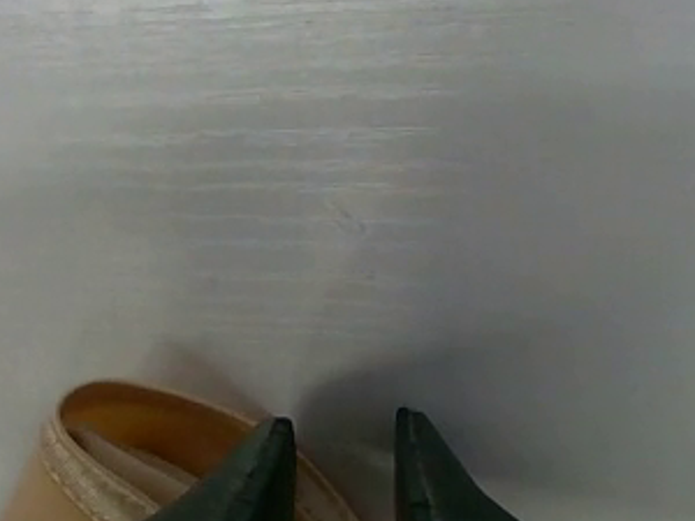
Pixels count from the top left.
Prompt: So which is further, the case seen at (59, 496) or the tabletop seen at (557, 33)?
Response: case

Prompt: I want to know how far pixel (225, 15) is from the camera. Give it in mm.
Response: 131

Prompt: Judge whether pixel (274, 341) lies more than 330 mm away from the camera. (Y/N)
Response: N

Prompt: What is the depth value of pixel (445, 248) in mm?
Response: 135

